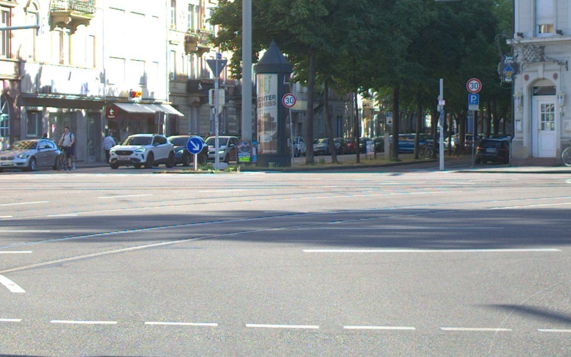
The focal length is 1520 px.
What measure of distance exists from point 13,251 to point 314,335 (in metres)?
6.85

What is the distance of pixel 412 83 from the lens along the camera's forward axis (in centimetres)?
7976

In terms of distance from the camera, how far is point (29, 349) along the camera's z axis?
959cm

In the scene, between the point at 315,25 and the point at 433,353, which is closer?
the point at 433,353

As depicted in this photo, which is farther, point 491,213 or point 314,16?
point 314,16

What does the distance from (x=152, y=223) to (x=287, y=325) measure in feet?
33.5

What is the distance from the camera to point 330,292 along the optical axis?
13149mm

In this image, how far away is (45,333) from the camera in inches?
409

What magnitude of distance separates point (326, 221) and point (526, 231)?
303cm

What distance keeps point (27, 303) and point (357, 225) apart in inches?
369

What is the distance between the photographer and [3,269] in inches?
572

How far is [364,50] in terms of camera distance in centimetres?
7256

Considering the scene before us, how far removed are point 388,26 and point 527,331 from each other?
58467 mm

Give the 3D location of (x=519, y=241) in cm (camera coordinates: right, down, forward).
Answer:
(286, 77, 1860)

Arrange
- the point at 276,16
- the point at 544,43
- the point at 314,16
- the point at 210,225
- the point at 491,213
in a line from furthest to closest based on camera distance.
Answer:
the point at 276,16 > the point at 314,16 > the point at 544,43 > the point at 491,213 > the point at 210,225

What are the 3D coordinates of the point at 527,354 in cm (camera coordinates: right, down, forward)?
(158, 115, 1003)

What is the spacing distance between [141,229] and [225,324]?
8974 millimetres

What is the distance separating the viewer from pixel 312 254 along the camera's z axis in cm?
1667

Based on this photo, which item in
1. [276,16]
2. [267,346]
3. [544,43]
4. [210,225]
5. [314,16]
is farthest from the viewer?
[276,16]

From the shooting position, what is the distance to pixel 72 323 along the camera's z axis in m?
10.9

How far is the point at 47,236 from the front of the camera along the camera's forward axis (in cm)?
1877

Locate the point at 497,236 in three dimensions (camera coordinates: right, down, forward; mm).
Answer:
(2685, 721, 19313)

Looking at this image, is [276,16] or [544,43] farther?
[276,16]
